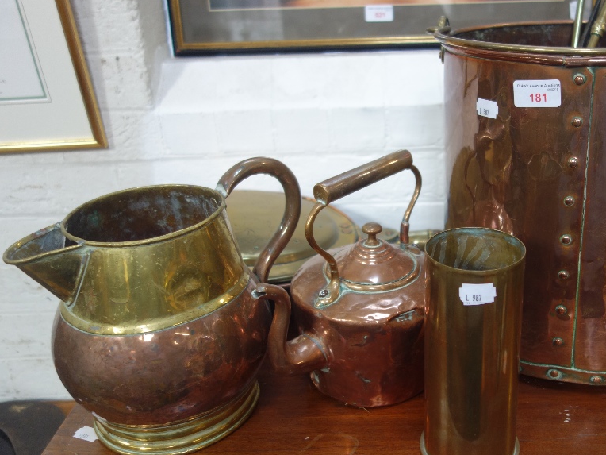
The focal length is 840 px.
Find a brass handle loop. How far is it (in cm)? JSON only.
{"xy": [352, 187], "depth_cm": 89.2}
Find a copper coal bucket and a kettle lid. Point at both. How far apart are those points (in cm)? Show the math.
Copper coal bucket: pixel (602, 182), depth: about 82.1 cm
Kettle lid: pixel (375, 263), depth: about 90.2 cm
Difference across the image: about 24.0 cm
Depth difference = 90.2 - 82.1 = 8.1 cm
Straight-line distance = sqrt(difference across the image^2 + depth difference^2) = sqrt(24.0^2 + 8.1^2) = 25.3 cm
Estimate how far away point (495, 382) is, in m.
0.798
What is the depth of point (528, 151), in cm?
83.7
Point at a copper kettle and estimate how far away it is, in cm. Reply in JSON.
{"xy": [356, 305], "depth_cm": 87.6}
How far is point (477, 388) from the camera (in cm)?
79.6
